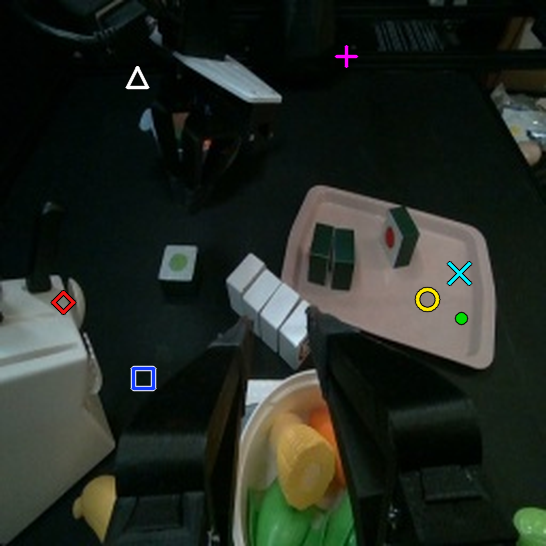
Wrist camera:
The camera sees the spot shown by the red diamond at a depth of 24 cm.
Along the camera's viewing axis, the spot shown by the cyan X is 41 cm out.
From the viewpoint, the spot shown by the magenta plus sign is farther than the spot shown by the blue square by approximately 28 cm.
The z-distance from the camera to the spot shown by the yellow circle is 40 cm.
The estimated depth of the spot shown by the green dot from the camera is 38 cm.
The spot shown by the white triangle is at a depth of 65 cm.
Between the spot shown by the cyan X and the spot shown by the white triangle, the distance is 62 cm.
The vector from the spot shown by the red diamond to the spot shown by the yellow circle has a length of 37 cm.
